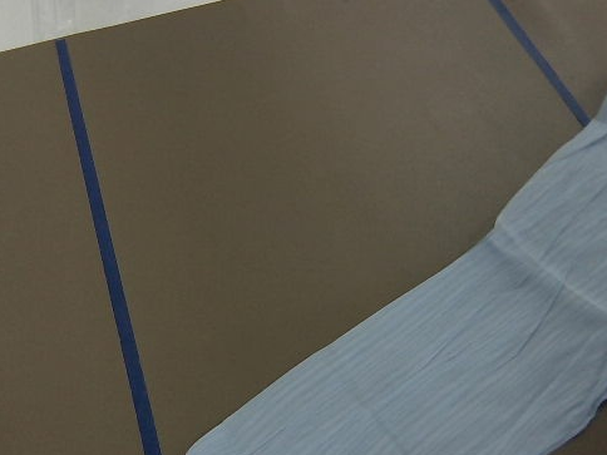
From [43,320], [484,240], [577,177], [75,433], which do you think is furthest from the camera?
[577,177]

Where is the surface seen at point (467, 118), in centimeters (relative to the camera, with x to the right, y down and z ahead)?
(13.5, -9.0, 49.4)

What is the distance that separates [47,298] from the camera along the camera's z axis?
0.398 meters

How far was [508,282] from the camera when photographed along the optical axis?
16.53 inches

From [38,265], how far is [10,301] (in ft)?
0.103

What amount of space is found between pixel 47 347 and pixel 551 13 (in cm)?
52.2

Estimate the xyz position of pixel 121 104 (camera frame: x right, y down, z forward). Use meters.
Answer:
(-0.153, -0.103, 0.485)

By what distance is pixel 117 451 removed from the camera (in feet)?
1.154

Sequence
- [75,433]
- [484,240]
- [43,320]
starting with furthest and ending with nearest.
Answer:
[484,240]
[43,320]
[75,433]

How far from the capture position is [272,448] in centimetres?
35.7

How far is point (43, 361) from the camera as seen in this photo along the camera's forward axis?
1.236 ft

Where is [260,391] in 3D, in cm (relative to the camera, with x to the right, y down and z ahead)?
(-2.8, 10.6, 37.4)

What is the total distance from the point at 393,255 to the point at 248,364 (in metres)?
0.131

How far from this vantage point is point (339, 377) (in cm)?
38.0

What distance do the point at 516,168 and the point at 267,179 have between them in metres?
0.196

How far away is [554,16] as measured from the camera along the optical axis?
0.557 metres

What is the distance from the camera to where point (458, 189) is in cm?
45.8

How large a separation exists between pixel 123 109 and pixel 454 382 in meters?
0.334

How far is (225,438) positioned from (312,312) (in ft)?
0.332

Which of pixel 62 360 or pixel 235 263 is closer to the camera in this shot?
pixel 62 360

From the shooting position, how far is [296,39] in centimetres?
53.0

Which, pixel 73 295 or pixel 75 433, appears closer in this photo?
pixel 75 433

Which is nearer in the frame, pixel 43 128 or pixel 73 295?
pixel 73 295
